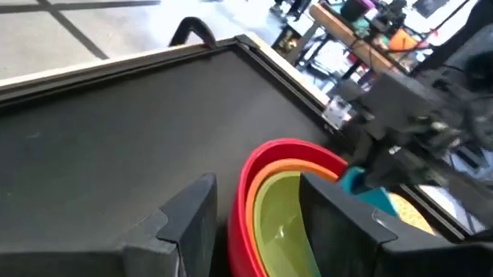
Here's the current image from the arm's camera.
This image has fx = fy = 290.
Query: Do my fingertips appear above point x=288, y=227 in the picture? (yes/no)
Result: Yes
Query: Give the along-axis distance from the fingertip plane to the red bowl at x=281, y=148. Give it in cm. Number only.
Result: 23
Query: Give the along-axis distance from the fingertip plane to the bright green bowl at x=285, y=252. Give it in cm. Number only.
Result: 18
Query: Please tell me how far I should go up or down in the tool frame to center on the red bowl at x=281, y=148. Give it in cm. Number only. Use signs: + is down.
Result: 8
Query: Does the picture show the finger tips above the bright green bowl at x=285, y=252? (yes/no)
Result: Yes
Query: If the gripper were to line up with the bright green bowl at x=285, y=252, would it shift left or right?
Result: right
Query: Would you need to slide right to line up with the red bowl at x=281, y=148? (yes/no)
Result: Yes
